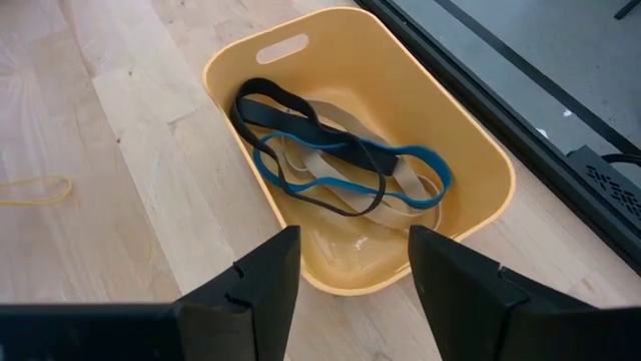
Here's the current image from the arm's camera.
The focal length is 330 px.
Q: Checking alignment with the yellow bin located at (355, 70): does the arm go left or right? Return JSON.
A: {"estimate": "right"}
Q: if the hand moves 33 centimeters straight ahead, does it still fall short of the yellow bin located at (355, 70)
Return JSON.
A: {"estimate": false}
